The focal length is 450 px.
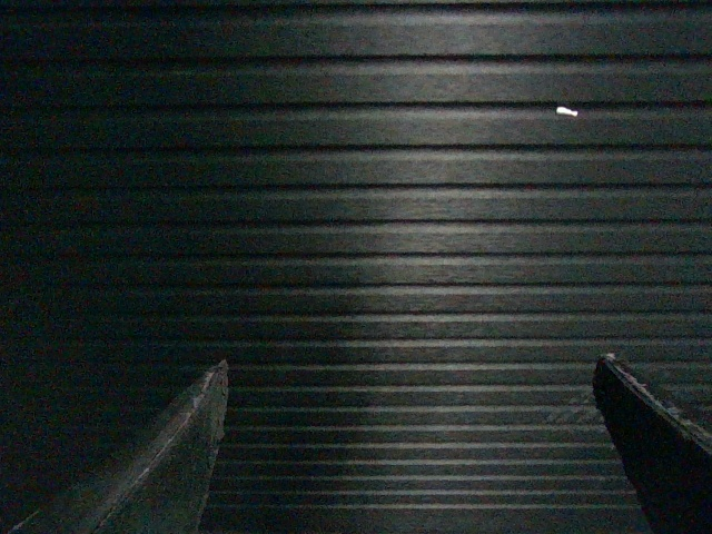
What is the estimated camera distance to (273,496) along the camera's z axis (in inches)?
16.14

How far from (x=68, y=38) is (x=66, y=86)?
0.024 metres

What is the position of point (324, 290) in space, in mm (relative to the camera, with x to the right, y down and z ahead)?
(-27, 11, 302)

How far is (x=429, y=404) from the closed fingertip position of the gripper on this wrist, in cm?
26.9

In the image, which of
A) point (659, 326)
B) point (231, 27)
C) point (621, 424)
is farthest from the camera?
point (659, 326)

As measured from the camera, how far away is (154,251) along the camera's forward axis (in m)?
0.284

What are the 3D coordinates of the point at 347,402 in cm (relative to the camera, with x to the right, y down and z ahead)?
(-1.4, 10.1, 35.3)

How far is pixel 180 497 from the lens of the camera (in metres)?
0.080

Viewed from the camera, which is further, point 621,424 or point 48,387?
point 48,387

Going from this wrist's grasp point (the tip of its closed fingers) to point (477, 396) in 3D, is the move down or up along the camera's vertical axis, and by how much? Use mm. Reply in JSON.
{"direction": "down", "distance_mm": 73}

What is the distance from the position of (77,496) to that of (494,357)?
302 mm

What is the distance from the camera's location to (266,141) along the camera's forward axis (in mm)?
249

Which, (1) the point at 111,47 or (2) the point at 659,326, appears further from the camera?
(2) the point at 659,326

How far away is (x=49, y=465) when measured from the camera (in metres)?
0.364

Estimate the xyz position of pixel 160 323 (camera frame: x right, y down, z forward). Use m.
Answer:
(-0.143, 0.033, 0.310)

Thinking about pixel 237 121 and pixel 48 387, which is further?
pixel 48 387

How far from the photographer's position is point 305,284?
30.0cm

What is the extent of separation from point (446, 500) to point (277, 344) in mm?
227

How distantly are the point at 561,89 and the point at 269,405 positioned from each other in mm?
295

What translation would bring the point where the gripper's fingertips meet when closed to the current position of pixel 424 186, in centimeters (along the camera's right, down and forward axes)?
(2.6, -7.6, 16.4)

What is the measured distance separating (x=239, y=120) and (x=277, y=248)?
0.080 meters

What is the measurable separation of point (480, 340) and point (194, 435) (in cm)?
26.9

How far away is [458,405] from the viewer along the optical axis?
1.166 ft

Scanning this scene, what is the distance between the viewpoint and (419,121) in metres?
0.247

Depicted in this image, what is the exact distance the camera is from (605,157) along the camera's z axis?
0.257 metres

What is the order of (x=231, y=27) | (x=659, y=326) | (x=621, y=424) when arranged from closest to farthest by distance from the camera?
(x=621, y=424) → (x=231, y=27) → (x=659, y=326)

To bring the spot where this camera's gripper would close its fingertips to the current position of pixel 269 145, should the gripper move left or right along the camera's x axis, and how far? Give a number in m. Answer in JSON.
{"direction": "left", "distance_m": 0.063}
